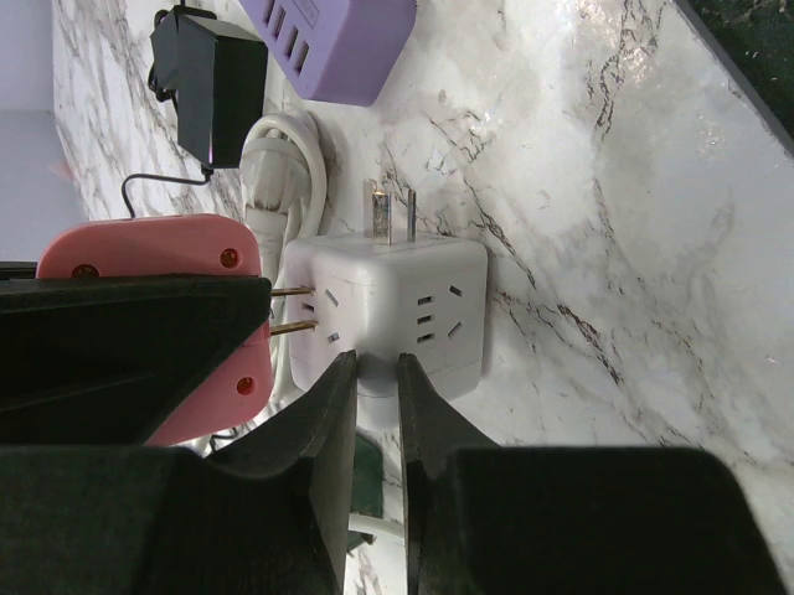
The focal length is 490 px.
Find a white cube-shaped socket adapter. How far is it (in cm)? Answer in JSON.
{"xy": [395, 298], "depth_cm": 14.3}
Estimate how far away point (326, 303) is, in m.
0.16
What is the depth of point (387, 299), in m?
0.14
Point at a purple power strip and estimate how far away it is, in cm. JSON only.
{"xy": [338, 48], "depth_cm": 17.5}
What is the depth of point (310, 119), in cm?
23.8
